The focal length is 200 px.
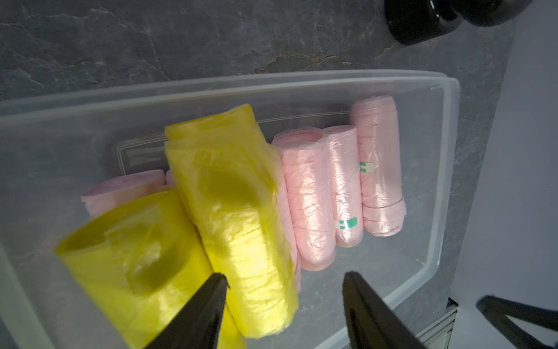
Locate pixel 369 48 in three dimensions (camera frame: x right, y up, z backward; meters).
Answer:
(0.106, 0.139, -0.235)

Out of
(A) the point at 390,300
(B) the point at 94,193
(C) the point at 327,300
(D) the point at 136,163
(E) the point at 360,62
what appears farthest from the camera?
(C) the point at 327,300

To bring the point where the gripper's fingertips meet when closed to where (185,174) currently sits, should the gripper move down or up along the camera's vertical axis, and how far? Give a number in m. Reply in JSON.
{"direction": "up", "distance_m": 0.049}

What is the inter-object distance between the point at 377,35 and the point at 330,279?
0.307 m

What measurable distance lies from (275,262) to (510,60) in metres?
0.596

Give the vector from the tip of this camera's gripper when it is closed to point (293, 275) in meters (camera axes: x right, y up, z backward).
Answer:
(0.008, -0.012, -0.030)

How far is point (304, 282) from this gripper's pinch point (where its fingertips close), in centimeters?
19.2

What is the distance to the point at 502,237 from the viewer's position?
42.9cm

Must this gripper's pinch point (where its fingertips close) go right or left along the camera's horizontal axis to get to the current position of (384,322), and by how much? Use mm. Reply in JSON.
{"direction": "right", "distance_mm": 34}

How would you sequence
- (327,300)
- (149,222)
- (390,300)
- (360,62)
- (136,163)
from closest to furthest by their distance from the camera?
(149,222)
(136,163)
(390,300)
(360,62)
(327,300)

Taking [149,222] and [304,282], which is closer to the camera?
[149,222]

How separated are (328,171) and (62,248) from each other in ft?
0.585

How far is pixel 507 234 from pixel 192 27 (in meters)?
0.664

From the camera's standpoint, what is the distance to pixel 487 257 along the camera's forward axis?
0.456 m

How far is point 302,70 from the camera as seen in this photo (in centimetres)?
20.3

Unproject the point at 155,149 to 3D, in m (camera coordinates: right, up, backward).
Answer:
(-0.103, 0.017, -0.161)

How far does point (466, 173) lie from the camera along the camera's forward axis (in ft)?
1.328

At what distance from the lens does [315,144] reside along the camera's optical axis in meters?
0.167

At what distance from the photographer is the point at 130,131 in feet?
0.499

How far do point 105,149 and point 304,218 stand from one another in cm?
16.9

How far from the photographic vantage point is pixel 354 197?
214 millimetres

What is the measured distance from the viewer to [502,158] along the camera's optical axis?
409 mm

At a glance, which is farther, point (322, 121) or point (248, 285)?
point (322, 121)

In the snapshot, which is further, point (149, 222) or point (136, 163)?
point (136, 163)

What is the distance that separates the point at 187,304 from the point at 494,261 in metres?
0.659

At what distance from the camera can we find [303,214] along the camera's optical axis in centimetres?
18.3

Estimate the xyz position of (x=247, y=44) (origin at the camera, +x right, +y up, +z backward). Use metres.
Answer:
(-0.030, 0.108, -0.176)
